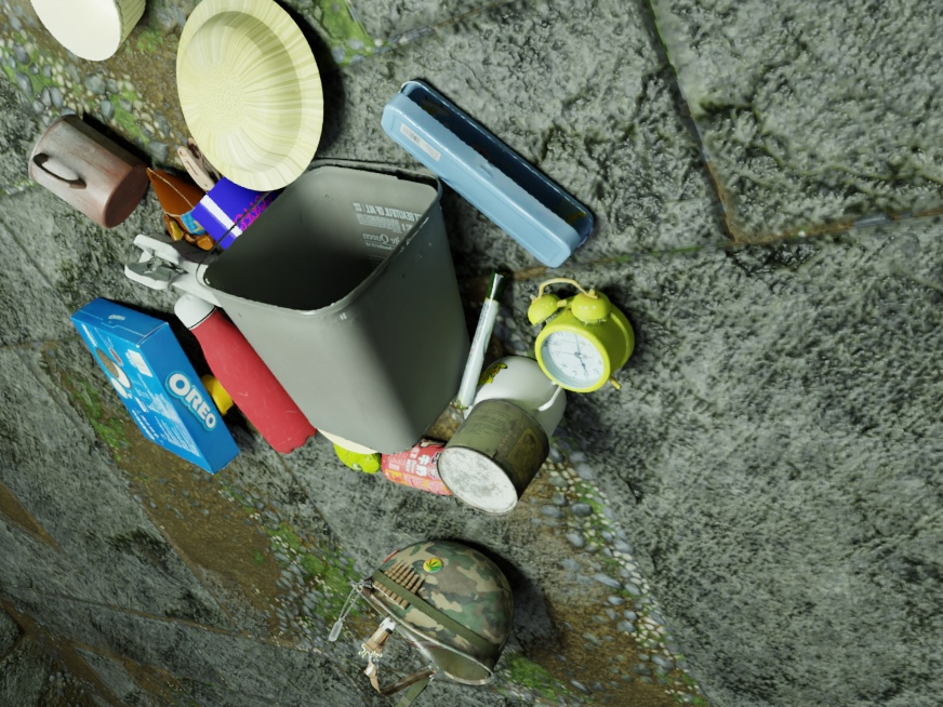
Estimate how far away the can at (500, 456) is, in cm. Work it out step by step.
Edges: (523, 409), (463, 502)
Actual size ≈ 10.9 cm
Apparent size = √((523 − 463)² + (502 − 409)²) = 111 px
Focal length ≈ 990 px
Depth = focal length × actual size / apparent size = 990 × 10.9 / 111 = 97.2 cm
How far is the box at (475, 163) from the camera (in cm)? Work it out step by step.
Edges: (395, 96), (578, 247)
Actual size ≈ 20.9 cm
Apparent size = √((578 − 395)² + (247 − 96)²) = 237 px
Depth = focal length × actual size / apparent size = 990 × 20.9 / 237 = 87.3 cm
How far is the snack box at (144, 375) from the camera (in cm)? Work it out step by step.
Edges: (106, 300), (208, 472)
Actual size ≈ 28.0 cm
Apparent size = √((208 − 106)² + (472 − 300)²) = 200 px
Depth = focal length × actual size / apparent size = 990 × 28.0 / 200 = 138.6 cm
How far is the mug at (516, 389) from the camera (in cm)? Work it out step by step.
Edges: (482, 373), (565, 407)
Actual size ≈ 9.2 cm
Apparent size = √((565 − 482)² + (407 − 373)²) = 90 px
Depth = focal length × actual size / apparent size = 990 × 9.2 / 90 = 101.2 cm
